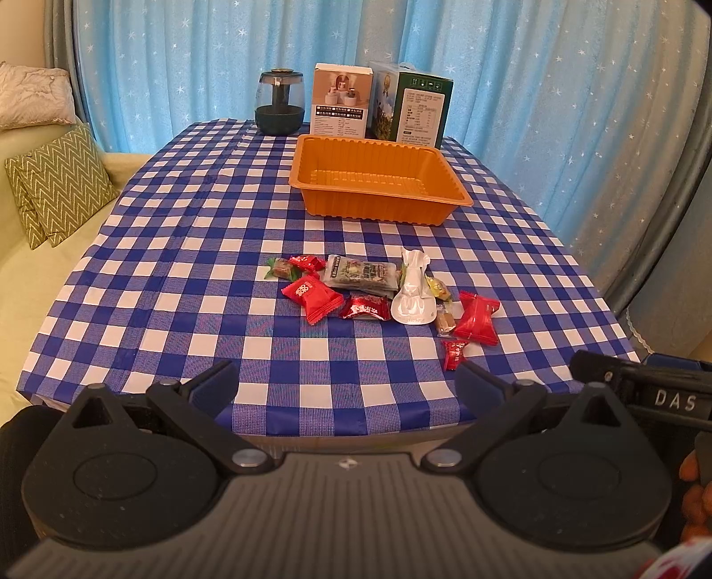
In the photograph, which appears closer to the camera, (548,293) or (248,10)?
(548,293)

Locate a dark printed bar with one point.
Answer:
[362,273]

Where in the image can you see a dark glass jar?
(280,103)

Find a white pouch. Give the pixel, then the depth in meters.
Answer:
(413,292), 0.371 meters

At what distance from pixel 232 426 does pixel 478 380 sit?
0.709 feet

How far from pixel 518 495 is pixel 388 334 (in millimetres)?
303

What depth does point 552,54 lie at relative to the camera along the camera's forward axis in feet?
2.272

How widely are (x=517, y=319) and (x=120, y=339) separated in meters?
0.469

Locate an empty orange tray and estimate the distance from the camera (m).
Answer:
(378, 153), 0.602 m

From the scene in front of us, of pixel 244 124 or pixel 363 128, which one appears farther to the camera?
pixel 244 124

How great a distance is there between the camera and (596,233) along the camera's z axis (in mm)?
1082

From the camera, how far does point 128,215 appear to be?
1.491 feet

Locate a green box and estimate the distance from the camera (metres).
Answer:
(416, 106), 0.634 metres

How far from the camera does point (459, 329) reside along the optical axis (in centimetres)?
34.1

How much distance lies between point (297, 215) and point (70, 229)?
1.042 metres

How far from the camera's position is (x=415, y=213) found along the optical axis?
0.494 meters

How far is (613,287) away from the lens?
1116mm

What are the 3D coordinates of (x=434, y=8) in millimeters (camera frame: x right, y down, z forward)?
(262, -818, 717)

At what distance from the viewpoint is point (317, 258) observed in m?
0.429

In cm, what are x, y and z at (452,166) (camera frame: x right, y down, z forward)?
(25.2, -27.4, 73.1)

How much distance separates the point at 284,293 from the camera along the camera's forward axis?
0.372m

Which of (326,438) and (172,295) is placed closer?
(326,438)

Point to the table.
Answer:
[177,249]
